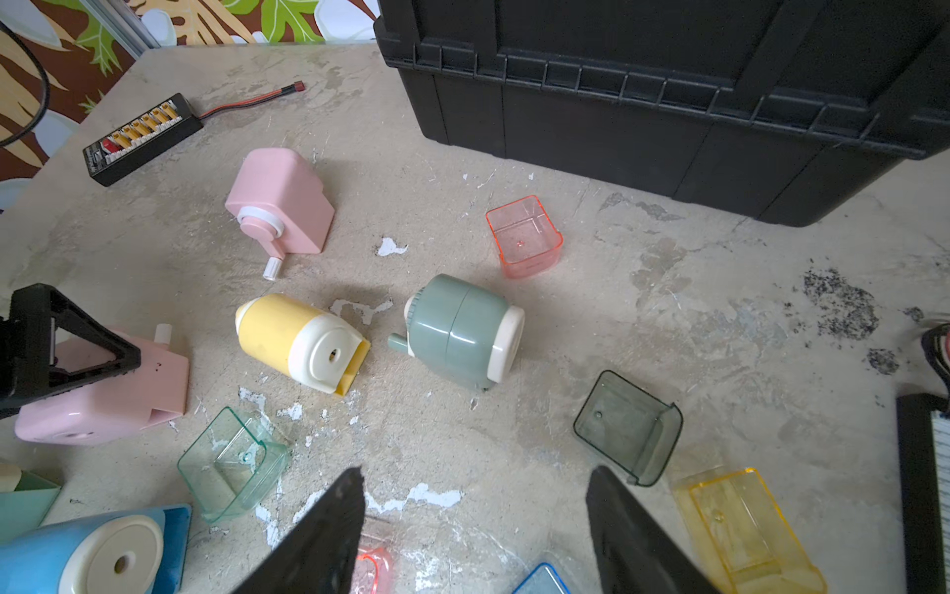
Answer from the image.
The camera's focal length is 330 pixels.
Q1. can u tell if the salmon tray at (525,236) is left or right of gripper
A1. Right.

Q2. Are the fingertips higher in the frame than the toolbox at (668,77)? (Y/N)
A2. N.

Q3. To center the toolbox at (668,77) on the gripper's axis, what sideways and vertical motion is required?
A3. 5.2 inches right, then 4.4 inches up.

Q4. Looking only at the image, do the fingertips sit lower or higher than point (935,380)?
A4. Lower.

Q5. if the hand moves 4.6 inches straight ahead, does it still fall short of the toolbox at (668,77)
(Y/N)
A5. Y.

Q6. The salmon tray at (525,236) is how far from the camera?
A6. 12.7 inches.

